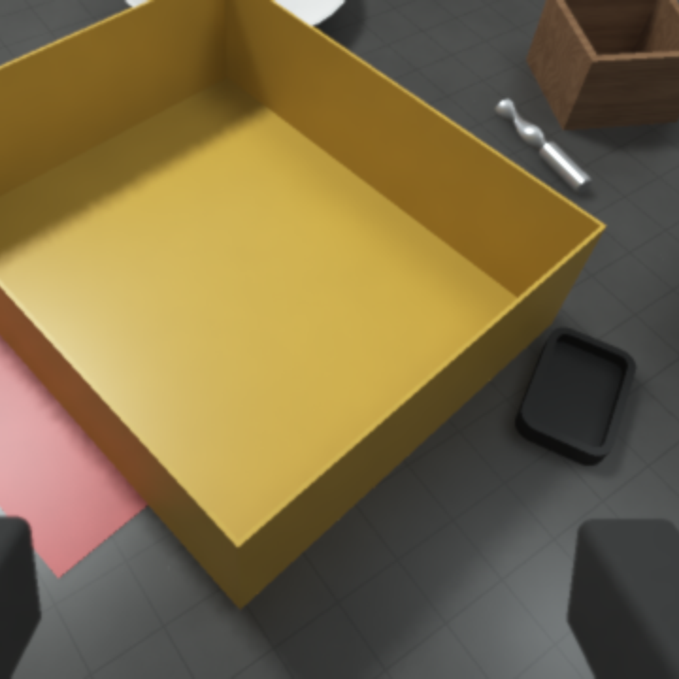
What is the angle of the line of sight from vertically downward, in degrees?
35°
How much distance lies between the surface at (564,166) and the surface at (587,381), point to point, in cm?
16 centimeters
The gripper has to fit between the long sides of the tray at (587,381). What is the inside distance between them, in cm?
4 centimeters
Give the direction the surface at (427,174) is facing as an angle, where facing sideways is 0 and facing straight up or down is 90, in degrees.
0°
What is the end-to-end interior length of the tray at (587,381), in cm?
6 centimeters
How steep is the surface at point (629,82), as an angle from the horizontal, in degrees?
90°
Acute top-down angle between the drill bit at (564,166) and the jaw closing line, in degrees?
61°
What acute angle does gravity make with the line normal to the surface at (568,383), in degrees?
0°
